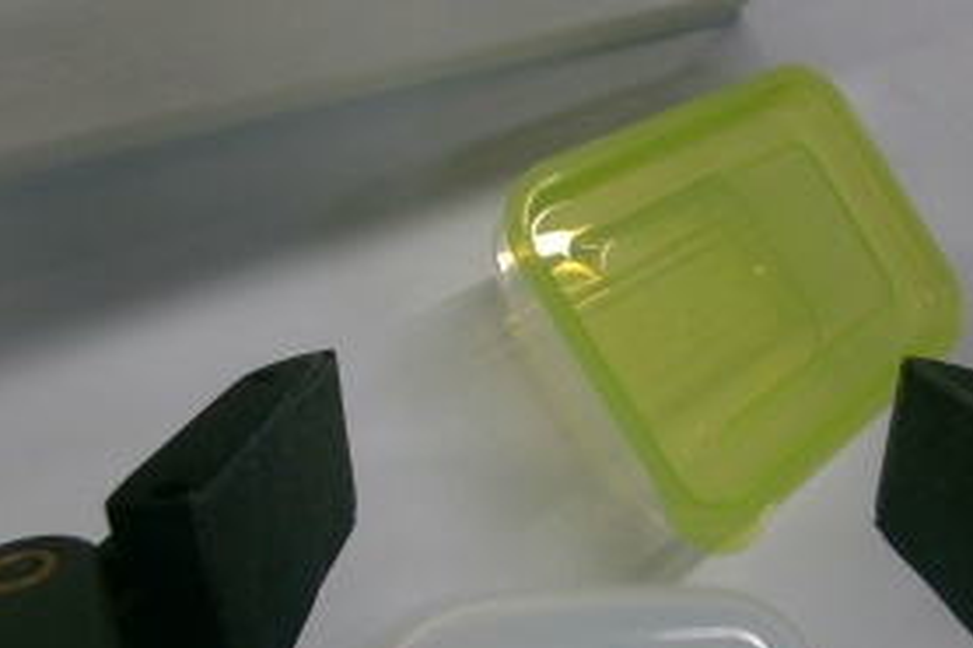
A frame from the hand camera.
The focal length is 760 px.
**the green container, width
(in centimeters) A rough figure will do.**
From the image, the width of the green container is estimated at 14 cm.

